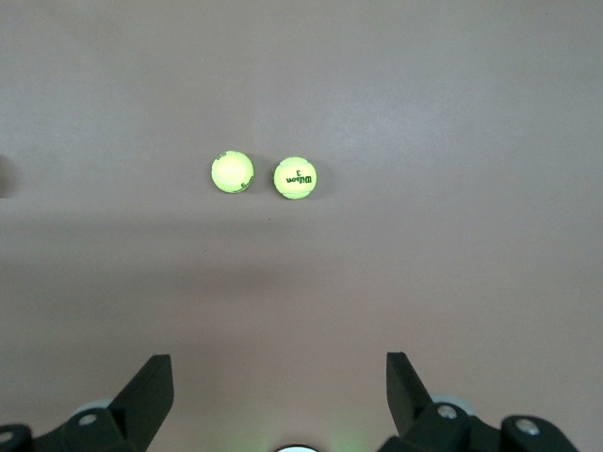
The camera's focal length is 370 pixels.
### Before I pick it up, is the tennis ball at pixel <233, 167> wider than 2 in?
Yes

